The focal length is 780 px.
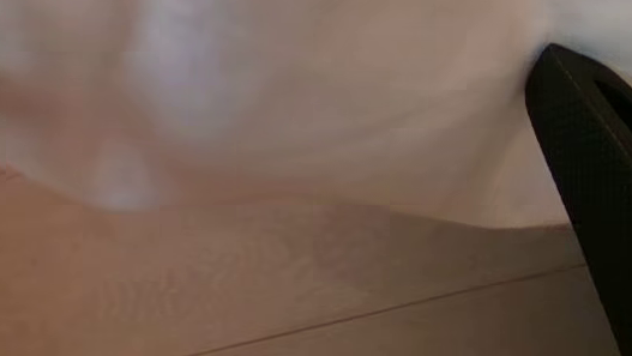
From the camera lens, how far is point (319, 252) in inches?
25.31

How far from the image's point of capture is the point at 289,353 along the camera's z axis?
0.650 m

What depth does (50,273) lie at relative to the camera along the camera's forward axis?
67.2 centimetres

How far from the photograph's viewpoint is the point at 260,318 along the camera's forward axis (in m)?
0.652

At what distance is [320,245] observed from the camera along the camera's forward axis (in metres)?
0.642

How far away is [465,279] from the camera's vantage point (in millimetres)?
630

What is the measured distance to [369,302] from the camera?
25.14 inches

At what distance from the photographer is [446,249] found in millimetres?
630
